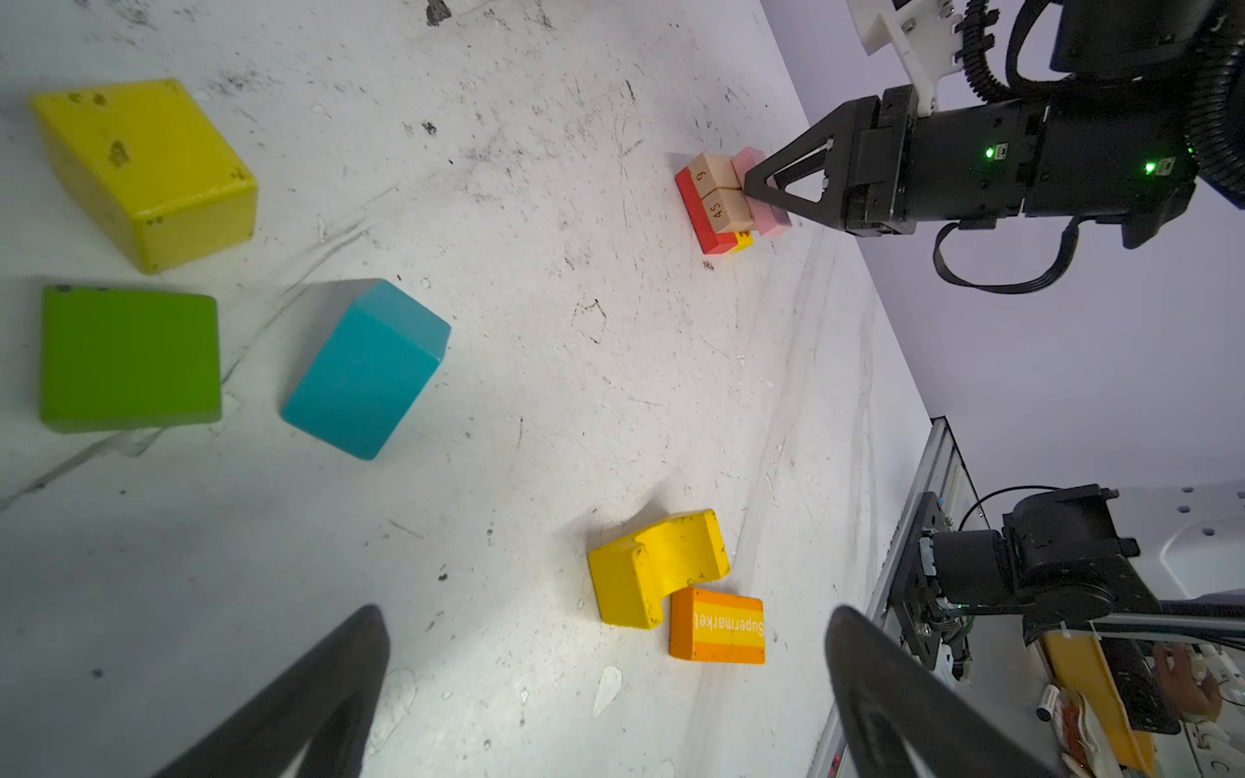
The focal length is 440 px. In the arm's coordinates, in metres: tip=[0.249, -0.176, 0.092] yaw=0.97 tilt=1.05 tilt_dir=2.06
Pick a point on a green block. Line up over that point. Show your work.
Green block: pixel (131, 352)
Spot straight below the gripper: (461, 621)
Offset right in the image ≈ -0.097 m
Offset up in the image ≈ 0.058 m
Image right, in the arm's axes = (cos(yaw), sin(yaw)) = (cos(0.97), sin(0.97)) = (0.565, 0.825)
Image up, in the arm's axes = (-sin(yaw), cos(yaw)) = (-0.825, 0.565)
Move = offset right × image right + offset up × image up = -0.097 × (0.565, 0.825) + 0.058 × (-0.825, 0.565) = (-0.103, -0.047) m
Target = tip + move = (0.249, -0.176) + (-0.103, -0.047) = (0.146, -0.223) m
Distance to move = √((-0.103)² + (-0.047)²) = 0.113 m
Lined up already (within 0.02 m)? 0.113 ≥ 0.02, so no
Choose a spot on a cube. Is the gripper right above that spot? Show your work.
Cube: pixel (378, 360)
Spot straight below the gripper: (461, 621)
Offset right in the image ≈ -0.046 m
Offset up in the image ≈ 0.069 m
Image right, in the arm's axes = (cos(yaw), sin(yaw)) = (cos(0.97), sin(0.97)) = (0.565, 0.825)
Image up, in the arm's axes = (-sin(yaw), cos(yaw)) = (-0.825, 0.565)
Move = offset right × image right + offset up × image up = -0.046 × (0.565, 0.825) + 0.069 × (-0.825, 0.565) = (-0.083, 0.001) m
Target = tip + move = (0.249, -0.176) + (-0.083, 0.001) = (0.166, -0.175) m
Distance to move = √((-0.083)² + 0.001²) = 0.083 m
Lined up (within 0.02 m)? 0.083 ≥ 0.02, so no
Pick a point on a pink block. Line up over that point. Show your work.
Pink block: pixel (771, 220)
Spot straight below the gripper: (461, 621)
Offset right in the image ≈ 0.186 m
Offset up in the image ≈ 0.241 m
Image right, in the arm's axes = (cos(yaw), sin(yaw)) = (cos(0.97), sin(0.97)) = (0.565, 0.825)
Image up, in the arm's axes = (-sin(yaw), cos(yaw)) = (-0.825, 0.565)
Move = offset right × image right + offset up × image up = 0.186 × (0.565, 0.825) + 0.241 × (-0.825, 0.565) = (-0.094, 0.290) m
Target = tip + move = (0.249, -0.176) + (-0.094, 0.290) = (0.155, 0.114) m
Distance to move = √((-0.094)² + 0.290²) = 0.305 m
Lined up already (within 0.02 m)? 0.305 ≥ 0.02, so no
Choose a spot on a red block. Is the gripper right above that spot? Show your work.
Red block: pixel (715, 244)
Spot straight below the gripper: (461, 621)
Offset right in the image ≈ 0.154 m
Offset up in the image ≈ 0.223 m
Image right, in the arm's axes = (cos(yaw), sin(yaw)) = (cos(0.97), sin(0.97)) = (0.565, 0.825)
Image up, in the arm's axes = (-sin(yaw), cos(yaw)) = (-0.825, 0.565)
Move = offset right × image right + offset up × image up = 0.154 × (0.565, 0.825) + 0.223 × (-0.825, 0.565) = (-0.097, 0.253) m
Target = tip + move = (0.249, -0.176) + (-0.097, 0.253) = (0.152, 0.077) m
Distance to move = √((-0.097)² + 0.253²) = 0.271 m
Lined up (within 0.02 m)? 0.271 ≥ 0.02, so no
